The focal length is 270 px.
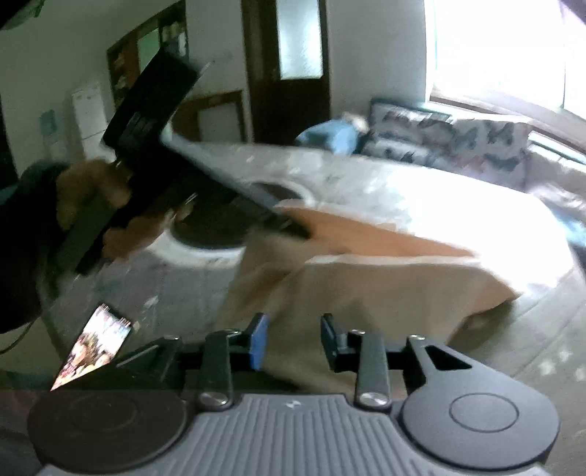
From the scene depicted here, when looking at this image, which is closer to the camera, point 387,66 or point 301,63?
point 387,66

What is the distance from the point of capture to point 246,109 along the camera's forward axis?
2.440 m

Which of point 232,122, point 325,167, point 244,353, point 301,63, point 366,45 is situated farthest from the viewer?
point 232,122

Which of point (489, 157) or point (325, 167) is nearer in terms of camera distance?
point (325, 167)

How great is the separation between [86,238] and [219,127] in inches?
116.75

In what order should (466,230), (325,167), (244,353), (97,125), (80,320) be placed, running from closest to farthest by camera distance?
(244,353), (80,320), (466,230), (325,167), (97,125)

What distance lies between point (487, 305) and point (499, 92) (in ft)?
8.541

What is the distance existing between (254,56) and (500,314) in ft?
9.277

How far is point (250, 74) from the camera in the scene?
2.204m

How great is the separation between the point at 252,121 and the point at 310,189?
2378 millimetres

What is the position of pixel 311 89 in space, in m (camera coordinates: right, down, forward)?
(0.161, -1.525, 2.178)

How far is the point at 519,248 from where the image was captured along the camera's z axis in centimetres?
32.6

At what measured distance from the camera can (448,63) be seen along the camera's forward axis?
1786mm

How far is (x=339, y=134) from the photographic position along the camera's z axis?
4.731ft

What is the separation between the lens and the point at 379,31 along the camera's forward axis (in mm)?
1455

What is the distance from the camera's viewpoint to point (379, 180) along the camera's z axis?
0.528 meters

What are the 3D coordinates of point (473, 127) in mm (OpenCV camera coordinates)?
(1166, -826, 1346)

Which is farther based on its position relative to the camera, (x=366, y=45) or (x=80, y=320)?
(x=366, y=45)

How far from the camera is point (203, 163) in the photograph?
0.564ft

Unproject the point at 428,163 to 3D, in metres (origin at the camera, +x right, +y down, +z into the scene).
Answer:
(0.841, -0.570, 1.482)

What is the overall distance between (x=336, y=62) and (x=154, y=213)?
224.8cm

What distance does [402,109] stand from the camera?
1.626 meters

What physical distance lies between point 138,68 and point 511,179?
16.471 ft
